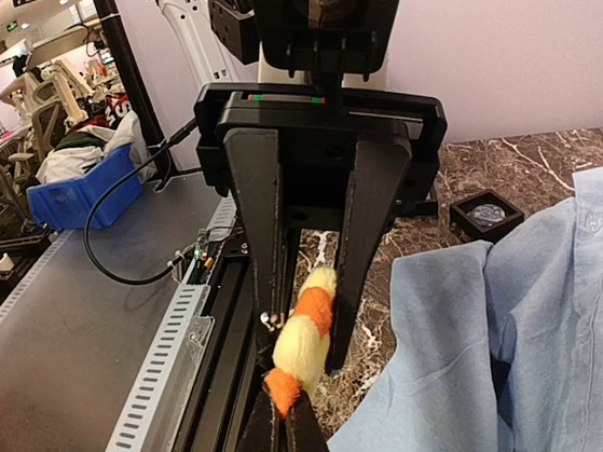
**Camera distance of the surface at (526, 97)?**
22.3 inches.

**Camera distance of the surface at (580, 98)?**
21.9 inches.

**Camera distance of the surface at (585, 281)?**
7.6 inches.

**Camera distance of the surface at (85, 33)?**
28.8 inches.

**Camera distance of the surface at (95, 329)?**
16.0 inches.

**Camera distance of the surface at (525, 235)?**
9.3 inches.

